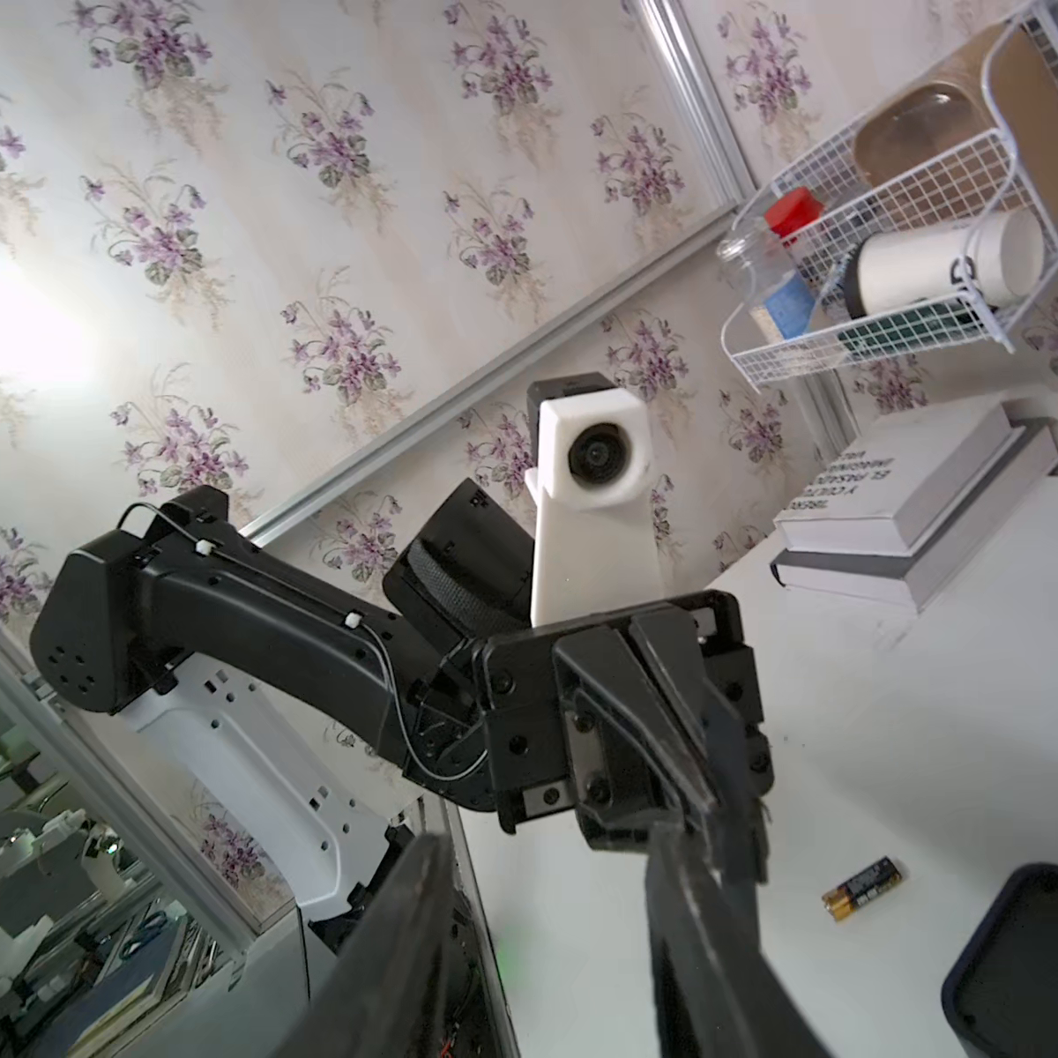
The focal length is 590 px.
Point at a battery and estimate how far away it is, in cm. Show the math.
Position in the image: (877, 875)
Edge pixels: (828, 910), (896, 867)
Apparent size = √((896 - 828)² + (910 - 867)²) = 80 px
True size ≈ 5.0 cm
Distance = focal length × true size / apparent size = 590 × 5.0 / 80 = 36.9 cm
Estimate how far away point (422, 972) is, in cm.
7.5
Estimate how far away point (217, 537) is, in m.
0.330
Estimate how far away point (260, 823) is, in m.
0.385
